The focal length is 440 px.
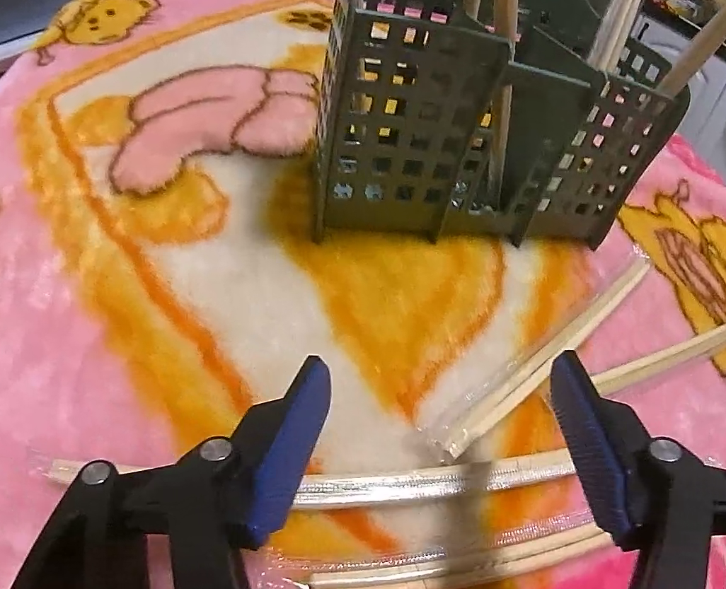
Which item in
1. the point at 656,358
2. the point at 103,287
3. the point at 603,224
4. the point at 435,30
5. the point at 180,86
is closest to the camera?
the point at 435,30

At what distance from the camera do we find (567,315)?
198 mm

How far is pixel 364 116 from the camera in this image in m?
0.161

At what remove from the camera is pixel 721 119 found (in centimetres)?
106.8

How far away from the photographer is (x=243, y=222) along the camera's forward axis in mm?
201

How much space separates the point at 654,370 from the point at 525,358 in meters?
0.077

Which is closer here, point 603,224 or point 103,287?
point 103,287

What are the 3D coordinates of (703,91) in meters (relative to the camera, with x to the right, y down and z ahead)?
(1.195, -0.721, 1.078)

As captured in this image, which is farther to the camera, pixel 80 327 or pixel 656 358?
pixel 656 358

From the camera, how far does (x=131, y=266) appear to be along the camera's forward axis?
6.78 inches

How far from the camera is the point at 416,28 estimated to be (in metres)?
0.133

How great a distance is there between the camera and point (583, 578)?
0.116 metres

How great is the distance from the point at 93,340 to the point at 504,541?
165 mm

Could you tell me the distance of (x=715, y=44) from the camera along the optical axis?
0.446ft

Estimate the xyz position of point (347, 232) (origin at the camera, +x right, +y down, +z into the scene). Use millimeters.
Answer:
(-8, -30, 209)

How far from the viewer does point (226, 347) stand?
15.8 cm

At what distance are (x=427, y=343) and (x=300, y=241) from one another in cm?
7.4

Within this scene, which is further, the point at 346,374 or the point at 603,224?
the point at 603,224

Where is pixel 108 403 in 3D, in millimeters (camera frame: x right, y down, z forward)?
(-92, 40, 134)

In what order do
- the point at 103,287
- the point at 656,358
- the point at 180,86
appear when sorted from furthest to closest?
the point at 180,86 > the point at 656,358 > the point at 103,287

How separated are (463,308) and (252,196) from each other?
4.62 inches

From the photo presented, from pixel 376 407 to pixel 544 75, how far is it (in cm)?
14.6

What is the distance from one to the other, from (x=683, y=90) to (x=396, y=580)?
0.248 m
